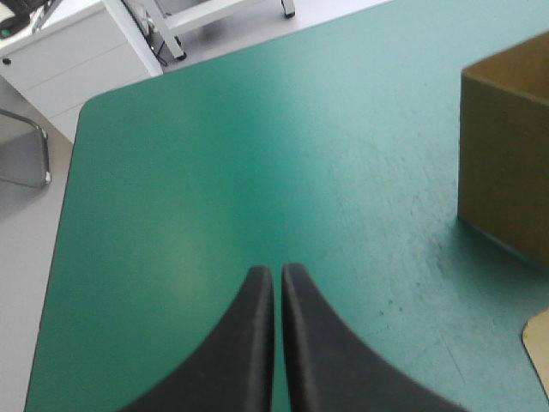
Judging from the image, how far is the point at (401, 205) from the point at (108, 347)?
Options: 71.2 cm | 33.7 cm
33.7 cm

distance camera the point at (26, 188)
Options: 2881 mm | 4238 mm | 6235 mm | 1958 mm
1958 mm

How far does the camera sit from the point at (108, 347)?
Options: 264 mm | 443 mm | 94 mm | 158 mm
443 mm

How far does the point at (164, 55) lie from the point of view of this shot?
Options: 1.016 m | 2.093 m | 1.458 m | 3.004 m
2.093 m

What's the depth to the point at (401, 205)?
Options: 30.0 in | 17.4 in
17.4 in

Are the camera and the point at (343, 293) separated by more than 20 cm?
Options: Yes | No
Yes

